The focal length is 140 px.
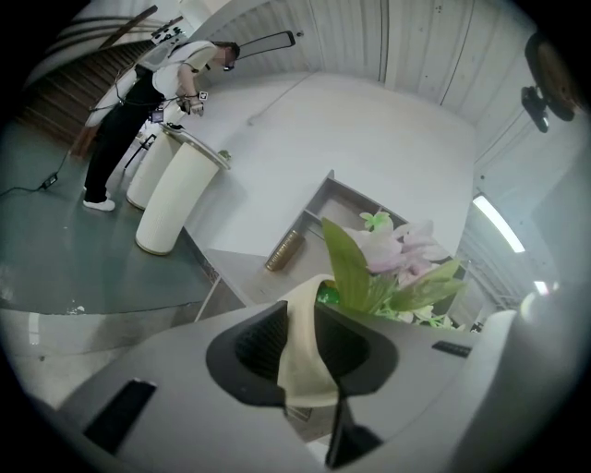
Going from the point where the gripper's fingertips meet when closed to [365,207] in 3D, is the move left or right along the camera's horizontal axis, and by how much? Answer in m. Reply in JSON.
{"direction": "right", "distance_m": 0.349}

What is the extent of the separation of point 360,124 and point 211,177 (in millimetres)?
1170

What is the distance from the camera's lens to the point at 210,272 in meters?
0.922

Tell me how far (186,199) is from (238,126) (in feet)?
3.537

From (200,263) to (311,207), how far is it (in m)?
0.934

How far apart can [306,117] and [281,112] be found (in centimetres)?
31.3

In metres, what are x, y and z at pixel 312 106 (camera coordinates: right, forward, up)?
(0.139, 1.014, 1.202)

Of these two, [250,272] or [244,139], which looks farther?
[244,139]

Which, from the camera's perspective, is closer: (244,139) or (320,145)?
(320,145)

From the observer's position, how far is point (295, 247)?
71.6 cm

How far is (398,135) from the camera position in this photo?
76.7 cm

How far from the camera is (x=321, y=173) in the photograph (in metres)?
0.853

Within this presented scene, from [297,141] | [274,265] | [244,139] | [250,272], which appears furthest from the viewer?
[244,139]

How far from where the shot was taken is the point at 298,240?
70.8 centimetres

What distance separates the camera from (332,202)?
0.784 m

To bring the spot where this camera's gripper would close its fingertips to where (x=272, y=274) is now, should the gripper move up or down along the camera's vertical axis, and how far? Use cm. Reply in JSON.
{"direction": "down", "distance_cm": 12.0}

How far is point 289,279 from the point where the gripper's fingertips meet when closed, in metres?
0.622

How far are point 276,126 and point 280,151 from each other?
0.345m

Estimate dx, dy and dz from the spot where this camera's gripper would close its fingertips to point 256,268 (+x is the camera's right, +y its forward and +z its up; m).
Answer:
(-0.176, 0.438, -0.078)

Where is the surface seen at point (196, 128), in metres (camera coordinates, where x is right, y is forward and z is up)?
(-1.526, 1.515, 1.623)

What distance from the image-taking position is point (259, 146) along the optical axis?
3.430 ft

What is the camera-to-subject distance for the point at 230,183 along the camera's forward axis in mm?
1040

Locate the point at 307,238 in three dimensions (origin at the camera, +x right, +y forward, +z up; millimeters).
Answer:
(59, 777, -14)

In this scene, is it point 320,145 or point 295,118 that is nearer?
point 320,145

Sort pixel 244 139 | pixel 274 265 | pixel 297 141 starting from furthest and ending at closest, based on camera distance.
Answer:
1. pixel 244 139
2. pixel 297 141
3. pixel 274 265

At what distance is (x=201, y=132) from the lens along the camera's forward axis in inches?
56.05

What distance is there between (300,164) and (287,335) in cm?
99.3
